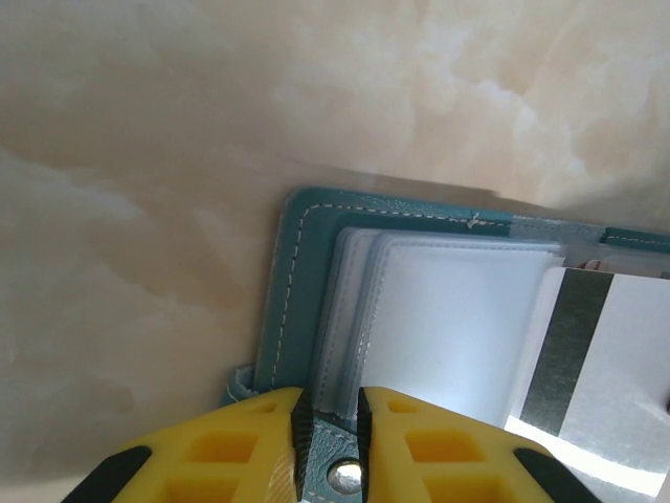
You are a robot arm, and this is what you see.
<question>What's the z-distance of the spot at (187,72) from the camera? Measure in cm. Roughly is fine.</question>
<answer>7 cm</answer>
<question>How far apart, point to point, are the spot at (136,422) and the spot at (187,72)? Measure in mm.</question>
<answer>68 mm</answer>
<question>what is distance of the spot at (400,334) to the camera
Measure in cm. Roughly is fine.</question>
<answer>9 cm</answer>
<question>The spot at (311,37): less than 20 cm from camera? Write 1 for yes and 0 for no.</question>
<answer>1</answer>
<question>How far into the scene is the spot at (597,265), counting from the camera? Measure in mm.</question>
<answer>114 mm</answer>
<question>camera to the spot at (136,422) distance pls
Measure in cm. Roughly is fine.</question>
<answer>8 cm</answer>
